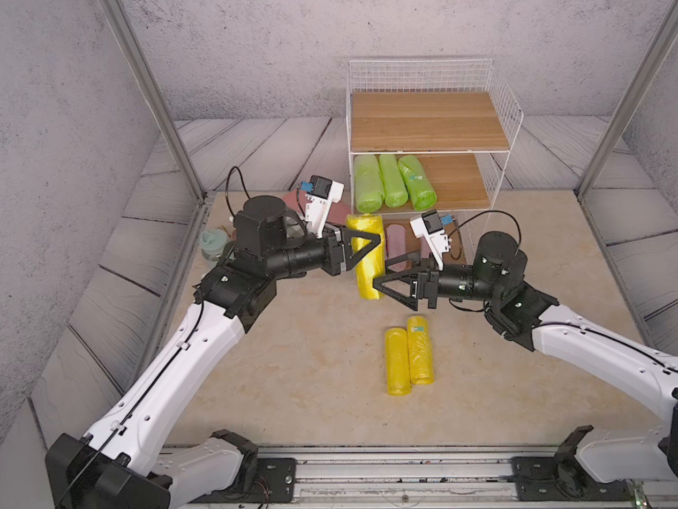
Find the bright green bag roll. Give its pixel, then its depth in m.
(423, 197), 0.839 m
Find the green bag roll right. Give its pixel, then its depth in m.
(396, 195), 0.840 m
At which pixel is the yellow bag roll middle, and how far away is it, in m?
(397, 360), 0.856 m
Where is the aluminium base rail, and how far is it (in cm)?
(453, 480), 75.8 cm
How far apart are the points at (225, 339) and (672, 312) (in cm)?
96.2
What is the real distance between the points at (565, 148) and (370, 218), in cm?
79.4
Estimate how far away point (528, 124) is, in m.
1.100
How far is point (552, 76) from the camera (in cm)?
99.8
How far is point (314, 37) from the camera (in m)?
0.927
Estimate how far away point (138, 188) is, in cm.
95.1
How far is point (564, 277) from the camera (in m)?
1.043
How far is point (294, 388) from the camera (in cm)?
86.3
